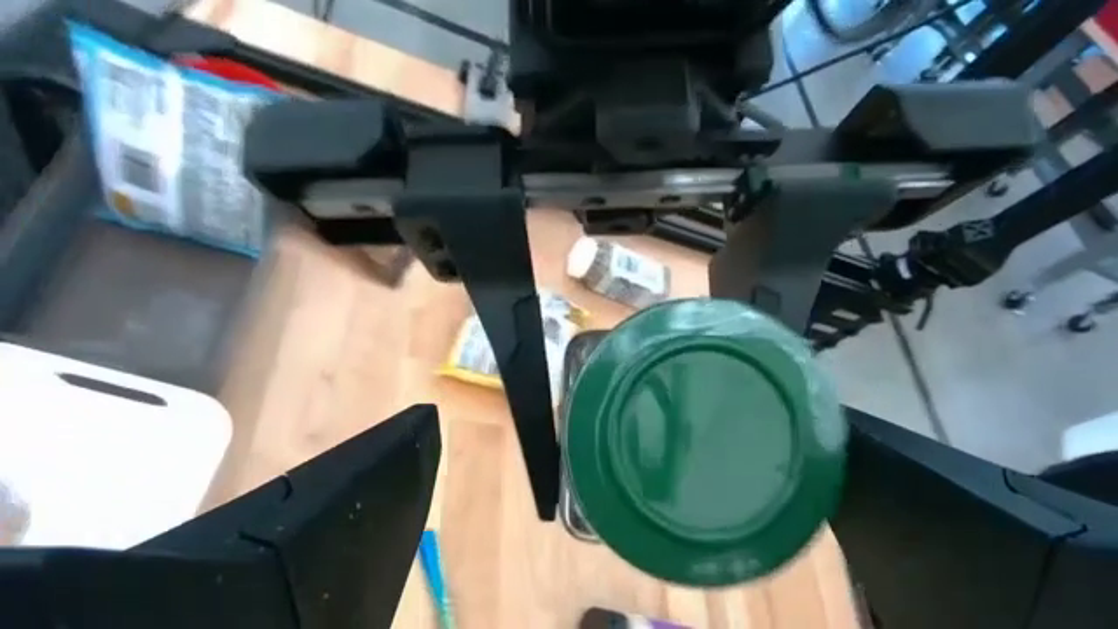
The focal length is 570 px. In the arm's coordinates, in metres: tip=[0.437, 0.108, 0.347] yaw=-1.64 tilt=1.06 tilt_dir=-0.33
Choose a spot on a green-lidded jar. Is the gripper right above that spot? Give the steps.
Green-lidded jar: pixel (704, 421)
Where the gripper would land: (615, 419)
Gap right in the picture: about 0.004 m
Gap up in the picture: about -0.011 m
Picture right, in the arm's axes = (cos(yaw), sin(yaw)) = (cos(-1.64), sin(-1.64)) = (-0.069, -0.998)
Picture up, in the arm's axes = (-sin(yaw), cos(yaw)) = (0.998, -0.069)
Move = gap right * picture right + gap up * picture up = 0.004 * (-0.069, -0.998) + (-0.011) * (0.998, -0.069) = (-0.011, -0.003) m
Goal = tip + move = (0.437, 0.108) + (-0.011, -0.003) = (0.426, 0.105) m
Length of the move = sqrt((-0.011)^2 + (-0.003)^2) = 0.011 m
Lined up (within 0.02 m)? 0.011 < 0.02, so yes
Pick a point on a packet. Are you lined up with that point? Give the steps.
Packet: pixel (168, 112)
Where the gripper would land: (615, 419)
Gap right in the picture: about -0.204 m
Gap up in the picture: about 0.289 m
Picture right, in the arm's axes = (cos(yaw), sin(yaw)) = (cos(-1.64), sin(-1.64)) = (-0.069, -0.998)
Picture up, in the arm's axes = (-sin(yaw), cos(yaw)) = (0.998, -0.069)
Move = gap right * picture right + gap up * picture up = -0.204 * (-0.069, -0.998) + 0.289 * (0.998, -0.069) = (0.302, 0.184) m
Goal = tip + move = (0.437, 0.108) + (0.302, 0.184) = (0.739, 0.292) m
Length of the move = sqrt(0.302^2 + 0.184^2) = 0.354 m
Lined up (within 0.02 m)? 0.354 >= 0.02, so no
